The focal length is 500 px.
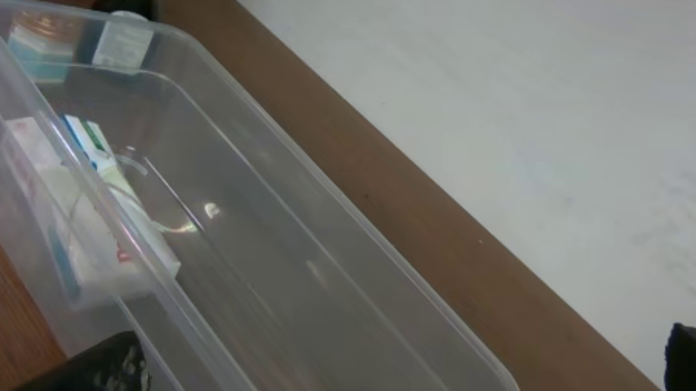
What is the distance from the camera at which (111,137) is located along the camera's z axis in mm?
368

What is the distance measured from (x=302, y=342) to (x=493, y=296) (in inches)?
10.53

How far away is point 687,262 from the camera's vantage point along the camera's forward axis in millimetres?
532

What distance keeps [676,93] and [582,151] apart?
0.378ft

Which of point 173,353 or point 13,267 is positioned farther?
point 13,267

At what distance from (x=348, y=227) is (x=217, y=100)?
0.127m

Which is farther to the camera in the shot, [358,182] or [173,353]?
[358,182]

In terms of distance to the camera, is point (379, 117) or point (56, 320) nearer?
point (56, 320)

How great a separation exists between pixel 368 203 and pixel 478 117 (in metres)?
0.204

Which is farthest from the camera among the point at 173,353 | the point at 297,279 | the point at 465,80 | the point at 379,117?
the point at 379,117

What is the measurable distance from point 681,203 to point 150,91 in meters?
0.540

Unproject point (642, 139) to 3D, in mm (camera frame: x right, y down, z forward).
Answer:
(332, -63, 533)

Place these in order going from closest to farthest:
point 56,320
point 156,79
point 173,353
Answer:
point 173,353 → point 56,320 → point 156,79

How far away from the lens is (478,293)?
512 millimetres

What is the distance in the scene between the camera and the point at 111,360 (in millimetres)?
87

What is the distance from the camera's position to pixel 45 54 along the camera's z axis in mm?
292

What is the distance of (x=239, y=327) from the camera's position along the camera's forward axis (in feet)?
1.018

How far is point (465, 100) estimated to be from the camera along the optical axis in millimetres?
632

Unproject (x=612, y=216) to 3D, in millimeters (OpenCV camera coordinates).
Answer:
(311, 25, 564)

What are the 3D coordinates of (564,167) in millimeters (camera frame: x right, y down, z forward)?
(261, -34, 582)

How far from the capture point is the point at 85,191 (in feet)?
0.699

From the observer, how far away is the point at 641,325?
0.568m

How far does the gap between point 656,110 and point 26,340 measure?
0.585 m
